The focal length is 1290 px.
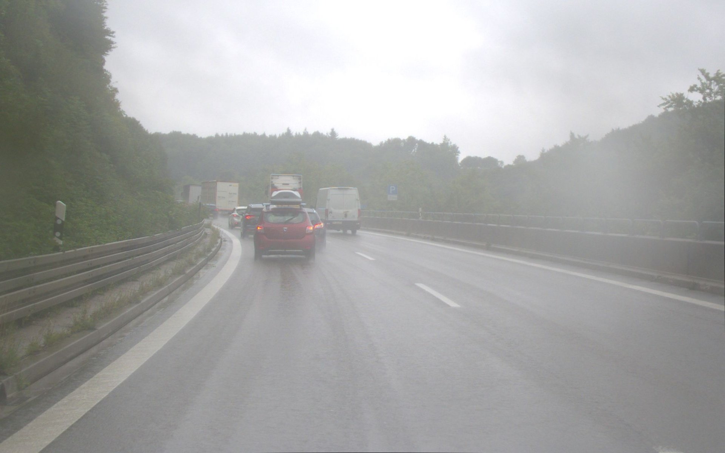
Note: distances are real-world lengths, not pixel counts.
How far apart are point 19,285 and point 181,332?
284cm

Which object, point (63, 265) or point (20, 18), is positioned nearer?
point (63, 265)

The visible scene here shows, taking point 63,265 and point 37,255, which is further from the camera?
point 63,265

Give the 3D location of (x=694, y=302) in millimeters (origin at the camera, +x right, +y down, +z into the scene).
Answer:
(5467, 1303, 21116)

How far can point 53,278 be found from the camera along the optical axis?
16.2 meters

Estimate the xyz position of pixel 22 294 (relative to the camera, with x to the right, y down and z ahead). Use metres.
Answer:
(-3.79, 0.81, 14.55)

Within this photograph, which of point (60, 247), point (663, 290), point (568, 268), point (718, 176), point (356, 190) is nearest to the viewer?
point (60, 247)

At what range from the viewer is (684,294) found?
895 inches

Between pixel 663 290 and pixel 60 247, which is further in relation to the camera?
pixel 663 290

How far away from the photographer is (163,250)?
2676 centimetres

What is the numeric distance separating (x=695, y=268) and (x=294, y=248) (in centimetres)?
1189

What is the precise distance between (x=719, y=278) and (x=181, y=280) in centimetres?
1044

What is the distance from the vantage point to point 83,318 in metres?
14.7

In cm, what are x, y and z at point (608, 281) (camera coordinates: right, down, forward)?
(515, 122, 2685)

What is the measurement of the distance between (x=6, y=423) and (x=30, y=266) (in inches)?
149

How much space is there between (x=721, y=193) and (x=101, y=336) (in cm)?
3320

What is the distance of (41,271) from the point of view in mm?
14805

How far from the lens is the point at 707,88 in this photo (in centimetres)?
5151

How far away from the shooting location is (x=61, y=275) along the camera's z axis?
16.0m

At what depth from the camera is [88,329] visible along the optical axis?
14339 millimetres

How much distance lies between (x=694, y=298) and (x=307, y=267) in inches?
594

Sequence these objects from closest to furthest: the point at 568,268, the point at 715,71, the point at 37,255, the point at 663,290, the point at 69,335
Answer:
the point at 69,335, the point at 37,255, the point at 663,290, the point at 568,268, the point at 715,71

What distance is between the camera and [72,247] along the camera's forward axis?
16264mm
